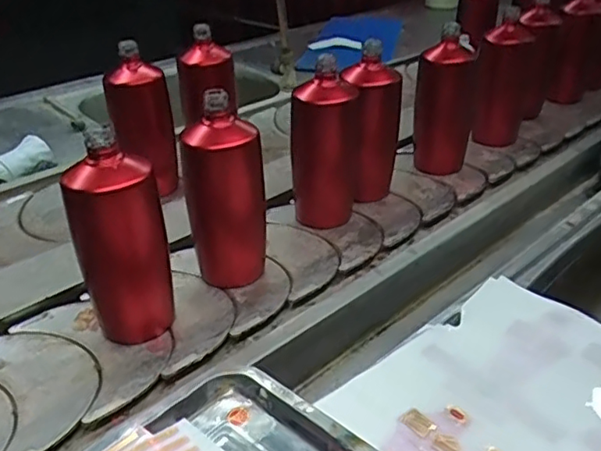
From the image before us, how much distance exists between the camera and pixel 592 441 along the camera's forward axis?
1.564 feet

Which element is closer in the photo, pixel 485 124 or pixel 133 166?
pixel 133 166

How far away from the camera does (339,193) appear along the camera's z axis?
765mm

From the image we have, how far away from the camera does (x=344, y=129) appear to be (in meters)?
0.737

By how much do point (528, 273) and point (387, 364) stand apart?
284mm

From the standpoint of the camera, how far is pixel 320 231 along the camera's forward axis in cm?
77.0

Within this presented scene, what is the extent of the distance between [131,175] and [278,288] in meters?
0.209

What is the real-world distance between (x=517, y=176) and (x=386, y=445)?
55.0cm

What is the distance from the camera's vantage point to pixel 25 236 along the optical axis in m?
0.783

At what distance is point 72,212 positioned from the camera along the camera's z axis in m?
0.529

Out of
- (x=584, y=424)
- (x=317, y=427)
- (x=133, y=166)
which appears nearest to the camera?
(x=317, y=427)

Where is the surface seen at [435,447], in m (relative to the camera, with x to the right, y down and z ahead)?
(0.108, 0.178, 0.478)

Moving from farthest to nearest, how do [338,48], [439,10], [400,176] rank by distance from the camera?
[439,10]
[338,48]
[400,176]

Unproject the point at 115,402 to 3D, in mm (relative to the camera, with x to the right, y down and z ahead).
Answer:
(-158, 150, 508)

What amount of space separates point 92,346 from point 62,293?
9.5cm

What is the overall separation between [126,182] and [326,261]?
271 mm

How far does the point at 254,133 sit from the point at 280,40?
31.73 inches

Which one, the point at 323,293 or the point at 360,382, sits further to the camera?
the point at 323,293

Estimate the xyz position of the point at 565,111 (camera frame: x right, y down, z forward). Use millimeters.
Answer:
(503, -216, 1132)

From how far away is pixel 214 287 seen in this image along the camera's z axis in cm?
66.4

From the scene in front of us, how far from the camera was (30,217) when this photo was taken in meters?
0.809

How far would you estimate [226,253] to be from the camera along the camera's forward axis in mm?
661

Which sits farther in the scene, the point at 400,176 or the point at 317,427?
the point at 400,176
